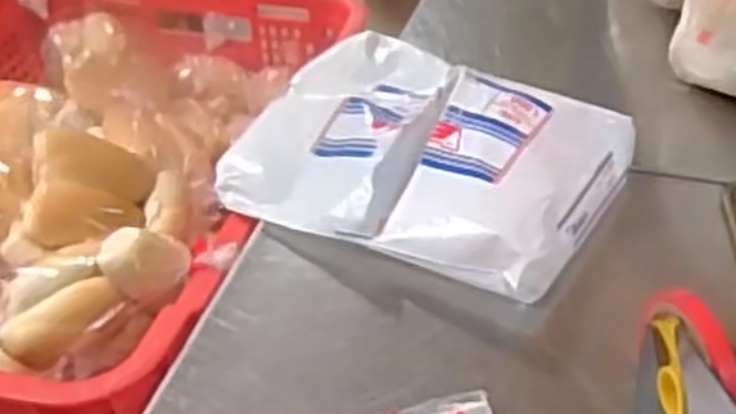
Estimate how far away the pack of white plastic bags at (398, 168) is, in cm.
71.5
